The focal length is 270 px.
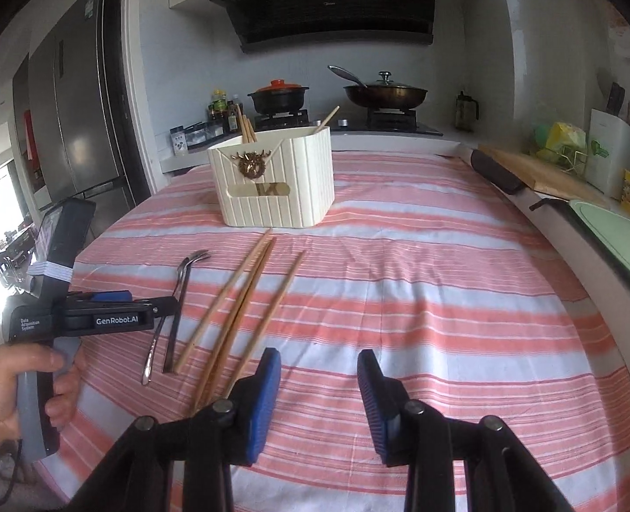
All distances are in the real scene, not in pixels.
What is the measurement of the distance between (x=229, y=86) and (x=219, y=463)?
1.536 m

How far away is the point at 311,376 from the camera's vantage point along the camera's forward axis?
17.8cm

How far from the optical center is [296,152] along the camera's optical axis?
308 millimetres

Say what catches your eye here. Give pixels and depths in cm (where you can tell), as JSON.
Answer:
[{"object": "pot", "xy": [279, 94], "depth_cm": 88.9}, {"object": "pink-and-white striped cloth", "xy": [432, 297], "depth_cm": 23.0}, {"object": "green tray", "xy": [628, 249]}, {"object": "fridge", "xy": [74, 126]}, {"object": "cutting board", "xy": [537, 174]}, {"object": "chopsticks", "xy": [244, 297], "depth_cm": 25.6}]

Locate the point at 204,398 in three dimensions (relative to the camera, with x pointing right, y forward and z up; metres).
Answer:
(-0.081, 0.163, -0.101)

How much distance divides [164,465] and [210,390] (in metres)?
0.134

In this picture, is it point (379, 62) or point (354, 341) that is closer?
point (354, 341)

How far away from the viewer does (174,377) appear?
179 mm

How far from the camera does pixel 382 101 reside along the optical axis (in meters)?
0.809

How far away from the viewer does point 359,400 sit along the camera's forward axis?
0.158 metres

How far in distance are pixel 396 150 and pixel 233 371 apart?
0.731 meters

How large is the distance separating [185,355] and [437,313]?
22.0 centimetres

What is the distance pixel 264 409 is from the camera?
7.3 cm

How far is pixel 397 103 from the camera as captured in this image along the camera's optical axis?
809 millimetres

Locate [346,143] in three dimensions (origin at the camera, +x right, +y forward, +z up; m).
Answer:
(0.090, 0.737, 0.331)

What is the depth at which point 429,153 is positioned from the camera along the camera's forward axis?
2.300 feet

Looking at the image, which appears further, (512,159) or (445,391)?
(512,159)

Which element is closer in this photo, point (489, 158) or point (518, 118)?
point (489, 158)
